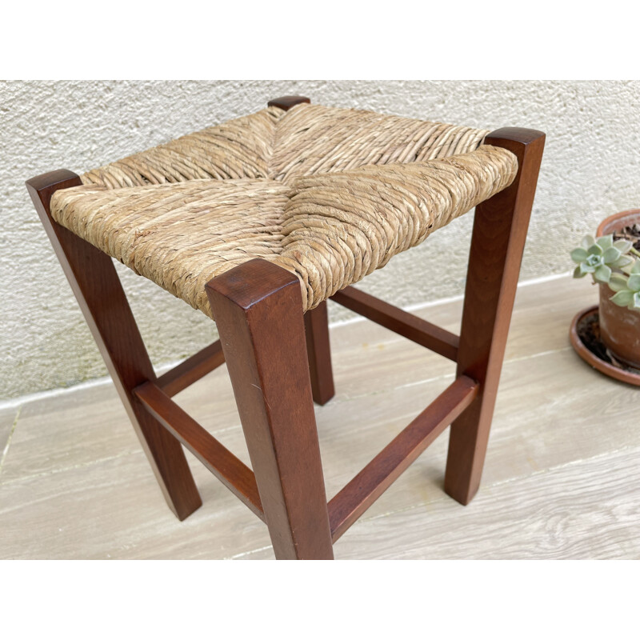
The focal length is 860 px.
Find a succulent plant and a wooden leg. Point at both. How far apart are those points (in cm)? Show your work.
Succulent plant: at (601, 257), depth ~ 101.6 cm
Wooden leg: at (490, 307), depth ~ 81.3 cm
Gap in the image plane ~ 18.3 cm
Depth gap = 101.6 - 81.3 = 20.3 cm
Straight-line distance = sqrt(gap in the image plane**2 + depth gap**2) = sqrt(18.3**2 + 20.3**2) = 27.3 cm
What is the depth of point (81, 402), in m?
1.174
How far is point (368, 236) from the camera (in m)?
0.637
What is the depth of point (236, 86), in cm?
103.1
